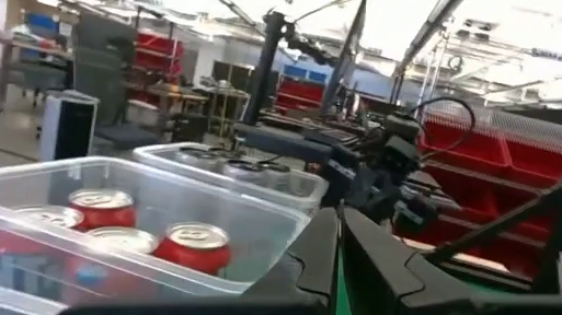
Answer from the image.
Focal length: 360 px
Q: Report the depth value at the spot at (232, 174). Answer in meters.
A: 0.485
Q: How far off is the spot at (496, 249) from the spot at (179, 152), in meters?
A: 2.362
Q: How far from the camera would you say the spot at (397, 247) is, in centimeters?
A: 7.5
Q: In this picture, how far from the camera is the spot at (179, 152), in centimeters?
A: 50.8
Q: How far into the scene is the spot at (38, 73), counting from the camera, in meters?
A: 4.426
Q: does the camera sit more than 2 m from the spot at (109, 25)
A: Yes.
